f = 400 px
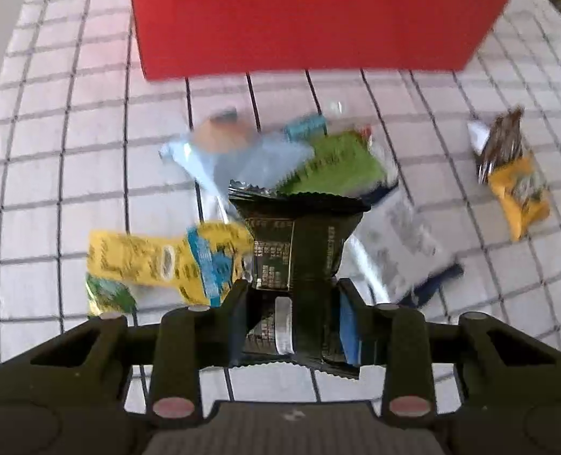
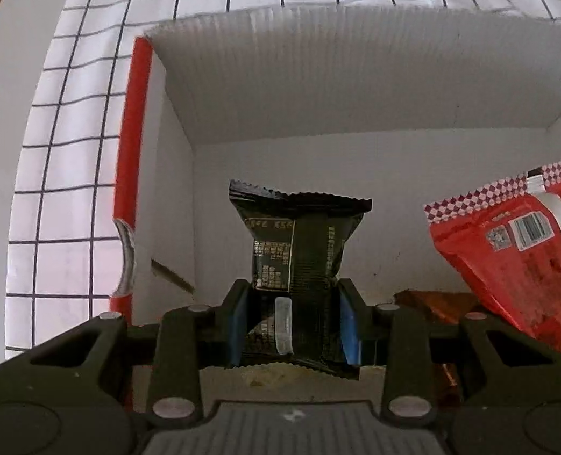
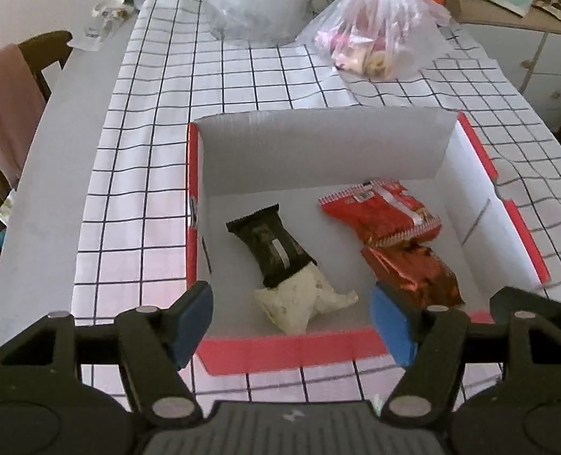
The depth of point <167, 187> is 44 cm.
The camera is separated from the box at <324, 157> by 41 cm.
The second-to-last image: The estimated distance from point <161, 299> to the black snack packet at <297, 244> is 7 cm.
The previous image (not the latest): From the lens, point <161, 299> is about 17 cm away.
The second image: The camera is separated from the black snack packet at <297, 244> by 13 cm.
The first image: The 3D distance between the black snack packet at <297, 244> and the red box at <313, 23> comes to 18 cm.
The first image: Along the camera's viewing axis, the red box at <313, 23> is 24 cm out.
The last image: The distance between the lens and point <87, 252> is 38 cm.
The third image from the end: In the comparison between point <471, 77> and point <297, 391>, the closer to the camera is point <297, 391>.
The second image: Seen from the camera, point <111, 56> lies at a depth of 28 cm.
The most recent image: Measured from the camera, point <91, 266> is 37 cm away.
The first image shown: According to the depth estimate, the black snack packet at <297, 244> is 13 cm from the camera.
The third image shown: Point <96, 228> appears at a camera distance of 40 cm.
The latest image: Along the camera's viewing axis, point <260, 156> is 39 cm out.
